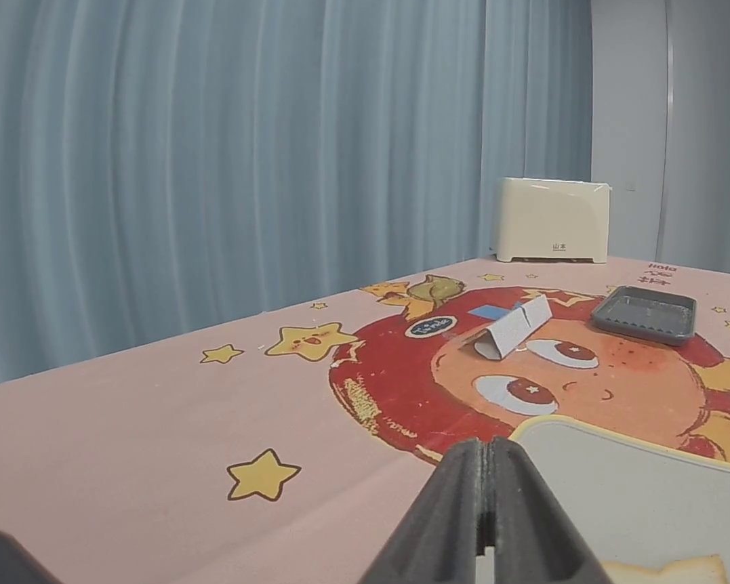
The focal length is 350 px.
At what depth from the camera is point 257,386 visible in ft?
0.86

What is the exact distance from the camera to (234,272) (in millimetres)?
909

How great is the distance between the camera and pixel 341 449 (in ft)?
0.63

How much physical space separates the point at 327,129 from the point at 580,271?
766mm

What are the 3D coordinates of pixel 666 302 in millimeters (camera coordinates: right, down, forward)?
(368, 19, 332)

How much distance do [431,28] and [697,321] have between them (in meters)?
1.28

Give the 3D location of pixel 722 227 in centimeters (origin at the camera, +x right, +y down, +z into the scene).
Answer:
(235.1, -42.1, 154.1)

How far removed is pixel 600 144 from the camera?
2156 millimetres

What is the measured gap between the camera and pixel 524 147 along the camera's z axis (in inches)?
63.94

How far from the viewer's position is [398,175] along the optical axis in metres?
1.19

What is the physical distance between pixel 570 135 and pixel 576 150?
0.16m

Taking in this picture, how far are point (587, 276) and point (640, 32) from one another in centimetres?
277.6

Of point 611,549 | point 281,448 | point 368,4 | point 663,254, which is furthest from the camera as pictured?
point 663,254

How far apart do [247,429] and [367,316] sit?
0.651ft

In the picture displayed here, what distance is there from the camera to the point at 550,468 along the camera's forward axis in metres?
0.15

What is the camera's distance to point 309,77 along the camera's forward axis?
88.4 centimetres

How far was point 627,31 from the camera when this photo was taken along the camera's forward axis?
5.748 feet

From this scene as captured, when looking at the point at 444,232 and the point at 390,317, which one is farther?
the point at 444,232

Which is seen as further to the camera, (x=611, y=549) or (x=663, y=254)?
(x=663, y=254)

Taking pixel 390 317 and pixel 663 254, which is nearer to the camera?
pixel 390 317

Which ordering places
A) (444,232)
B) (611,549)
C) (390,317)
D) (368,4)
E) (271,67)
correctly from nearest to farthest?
(611,549) → (390,317) → (271,67) → (368,4) → (444,232)

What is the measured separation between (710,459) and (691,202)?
2.67 metres

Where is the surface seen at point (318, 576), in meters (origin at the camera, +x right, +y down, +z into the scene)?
(-0.024, 0.108, 0.119)
